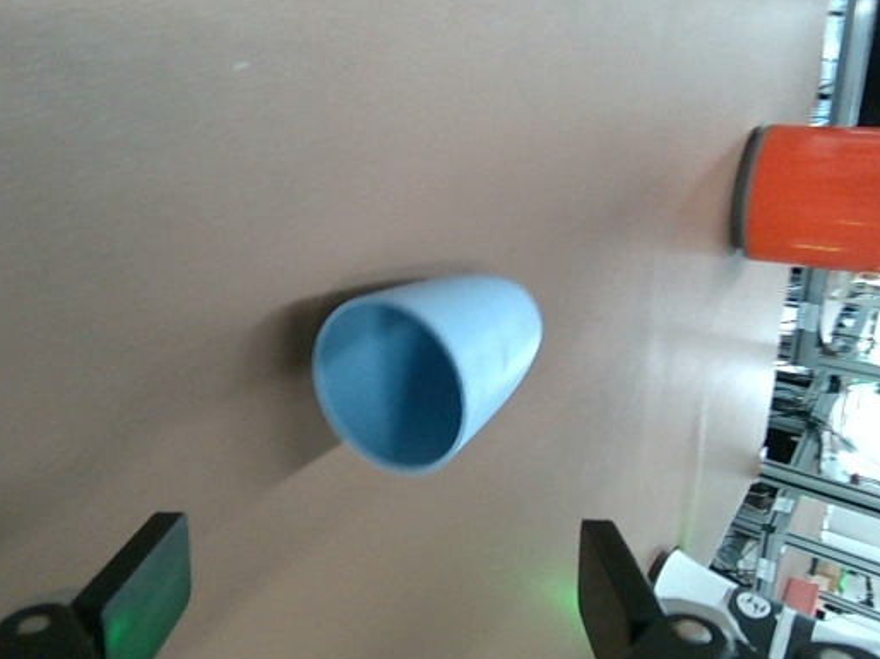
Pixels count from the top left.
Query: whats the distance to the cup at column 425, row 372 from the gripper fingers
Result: 17.2 cm
